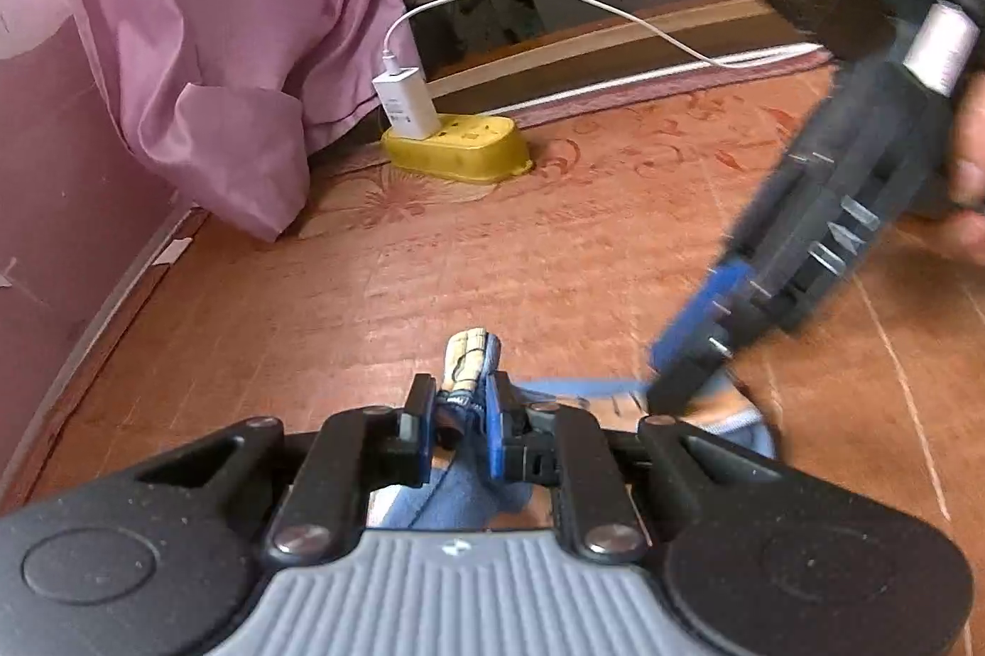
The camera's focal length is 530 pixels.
nearer the camera, the pink curtain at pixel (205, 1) or the pants	pants
the white charger depth estimate (centimeters)	43.2
point-to-point distance the pants at pixel (469, 359)–the pink curtain (centimeters)	51.5
straight-line distance the yellow power strip at pixel (457, 146) to the white charger at pixel (404, 104) (centimeters)	6.3
the white charger longest visible dimension (centimeters)	6.3
